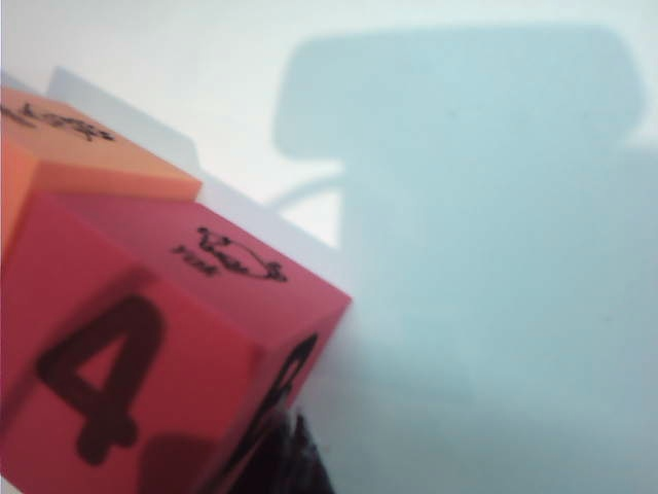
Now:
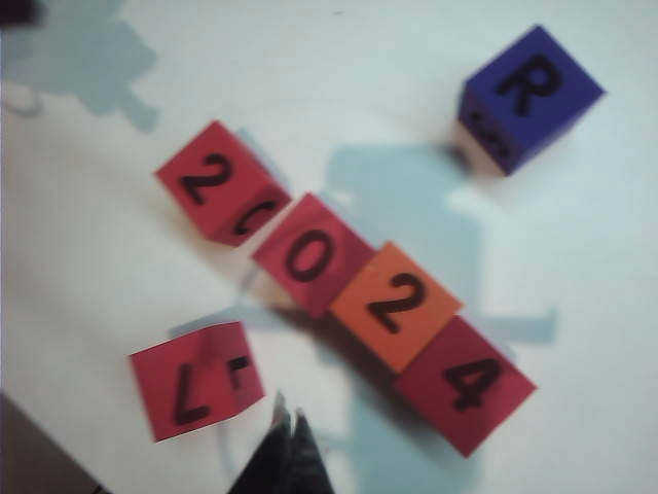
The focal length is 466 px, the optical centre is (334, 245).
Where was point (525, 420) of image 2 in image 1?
[411, 395]
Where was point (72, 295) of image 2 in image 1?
out of view
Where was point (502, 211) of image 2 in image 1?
out of view
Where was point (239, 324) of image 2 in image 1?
out of view
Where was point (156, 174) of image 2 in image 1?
out of view
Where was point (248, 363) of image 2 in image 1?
out of view
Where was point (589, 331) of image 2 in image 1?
[511, 146]
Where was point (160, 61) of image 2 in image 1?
out of view
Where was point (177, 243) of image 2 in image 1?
out of view
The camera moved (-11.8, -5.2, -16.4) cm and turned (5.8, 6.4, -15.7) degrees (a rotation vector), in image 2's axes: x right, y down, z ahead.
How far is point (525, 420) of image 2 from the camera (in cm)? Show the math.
Match in image 1: (411, 395)
Lens distortion: small
Corrected for the turn = (411, 395) rotated by (-5.8, -6.4, 15.7) degrees = (310, 456)
Disparity in x = 310 − 525 = -215 px
Pixels from centre = 310 − 334 = -24 px
Depth = (focal length × move right − pixels from centre × move ahead) / disparity = (466 × (-11.8) − (-24) × (-16.4)) / (-215) = (-5498.8 − 393.6) / (-215) = -5892.4 / (-215) = 27.4 cm
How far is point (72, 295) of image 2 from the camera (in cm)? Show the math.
Match in image 1: out of view, so can't triangulate
Depth by eye ≈ 32.9 cm
